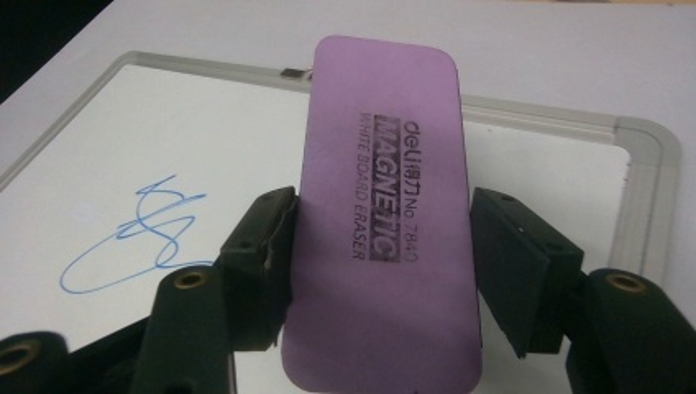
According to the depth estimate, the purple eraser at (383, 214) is 3.6 inches from the camera.
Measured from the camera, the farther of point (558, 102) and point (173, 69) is point (173, 69).
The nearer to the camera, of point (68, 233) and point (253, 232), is point (253, 232).
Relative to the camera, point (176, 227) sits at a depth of 8.8 inches.
